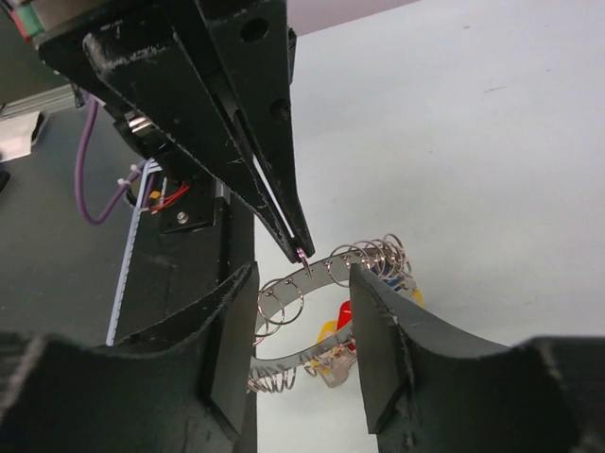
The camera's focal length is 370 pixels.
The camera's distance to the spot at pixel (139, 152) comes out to 41.3 centimeters.
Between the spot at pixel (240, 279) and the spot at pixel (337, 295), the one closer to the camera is the spot at pixel (240, 279).
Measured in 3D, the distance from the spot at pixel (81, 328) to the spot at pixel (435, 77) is 53.4 centimeters.
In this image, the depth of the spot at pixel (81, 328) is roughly 41.3 centimeters.
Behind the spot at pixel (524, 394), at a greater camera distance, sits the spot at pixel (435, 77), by 45.3 centimeters.
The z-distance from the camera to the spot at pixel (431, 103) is 46.5 centimeters.
